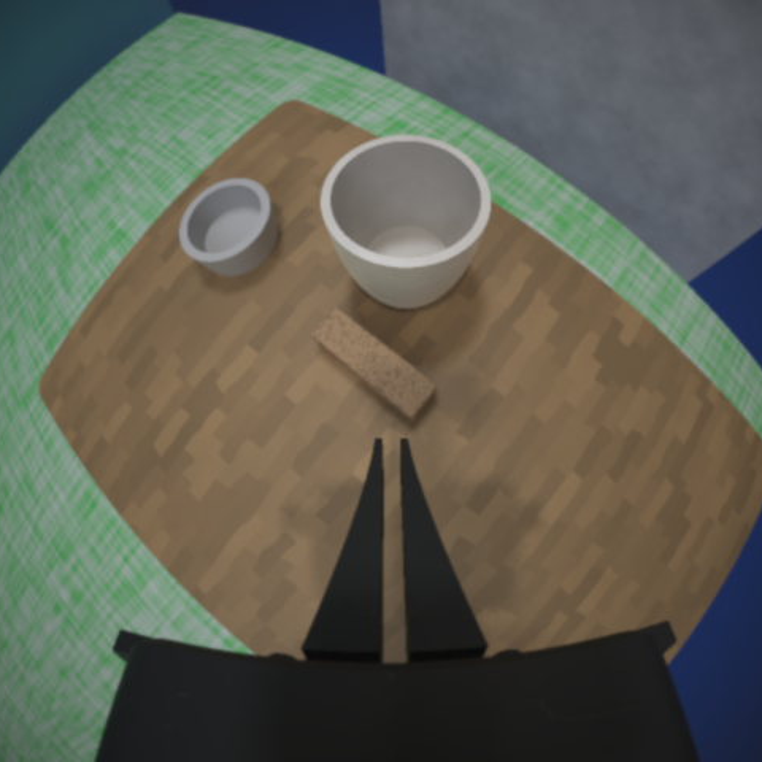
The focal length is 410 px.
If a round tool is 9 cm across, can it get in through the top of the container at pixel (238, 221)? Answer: no
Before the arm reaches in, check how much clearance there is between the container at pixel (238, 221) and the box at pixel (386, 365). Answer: 5 cm
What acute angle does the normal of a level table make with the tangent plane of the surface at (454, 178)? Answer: 2 deg
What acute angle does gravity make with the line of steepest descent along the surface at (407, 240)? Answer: 90 deg
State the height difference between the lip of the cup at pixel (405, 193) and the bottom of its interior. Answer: 6 cm
